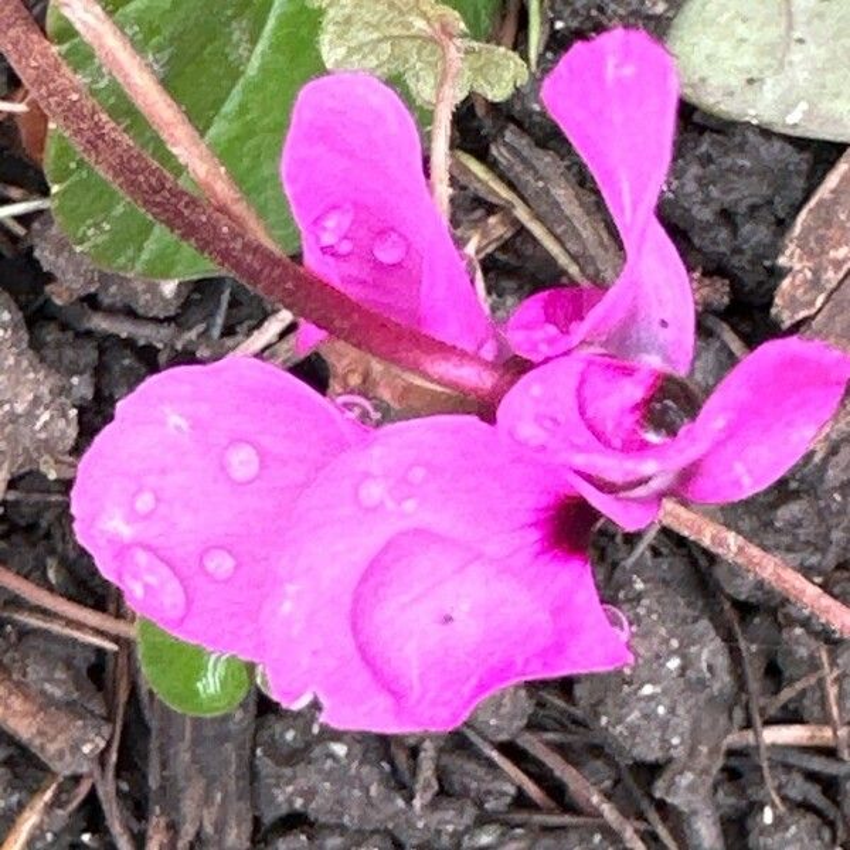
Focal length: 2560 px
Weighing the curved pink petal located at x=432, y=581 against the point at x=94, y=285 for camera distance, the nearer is the curved pink petal located at x=432, y=581.
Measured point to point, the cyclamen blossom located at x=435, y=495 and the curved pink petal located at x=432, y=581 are 0.003 m apart.
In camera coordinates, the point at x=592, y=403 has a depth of 0.090 m.
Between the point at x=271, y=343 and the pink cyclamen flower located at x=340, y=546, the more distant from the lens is the point at x=271, y=343.
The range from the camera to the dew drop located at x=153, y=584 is 0.092 m.
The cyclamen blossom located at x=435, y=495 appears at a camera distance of 0.087 m.
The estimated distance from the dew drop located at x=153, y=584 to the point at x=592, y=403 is 0.017 m.
